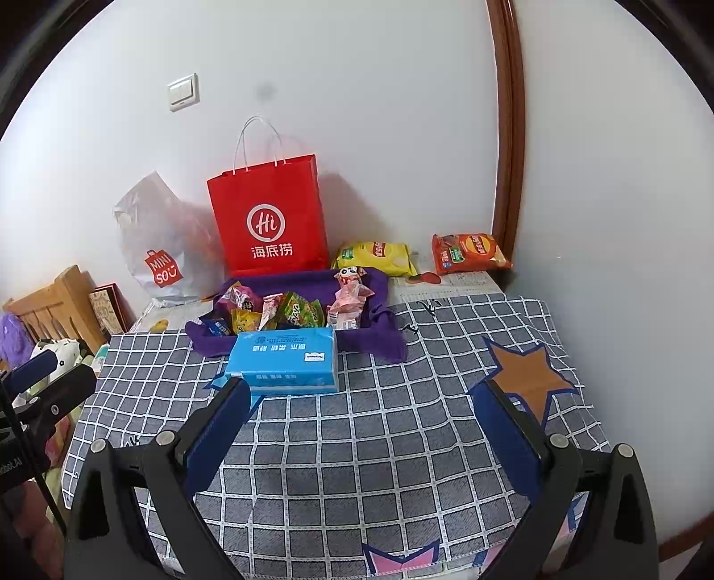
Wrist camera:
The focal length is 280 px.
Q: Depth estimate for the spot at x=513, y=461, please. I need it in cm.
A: 7.0 cm from the camera.
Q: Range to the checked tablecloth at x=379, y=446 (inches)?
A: Maybe 11.9 in.
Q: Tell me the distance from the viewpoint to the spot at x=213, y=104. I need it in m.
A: The camera is 0.452 m from the spot at x=213, y=104.
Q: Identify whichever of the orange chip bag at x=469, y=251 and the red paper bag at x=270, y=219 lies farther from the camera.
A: My answer is the orange chip bag.
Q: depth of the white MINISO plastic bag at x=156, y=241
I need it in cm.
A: Somewhere near 46.1 cm.
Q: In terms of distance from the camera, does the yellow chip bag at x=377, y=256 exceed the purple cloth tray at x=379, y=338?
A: yes
